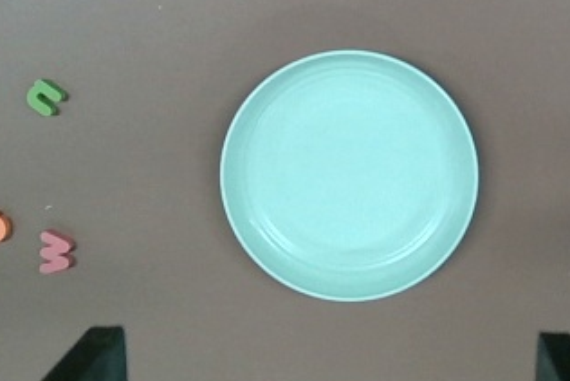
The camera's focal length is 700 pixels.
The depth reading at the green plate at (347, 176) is 558 millimeters.
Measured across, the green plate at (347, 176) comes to 200 millimeters.
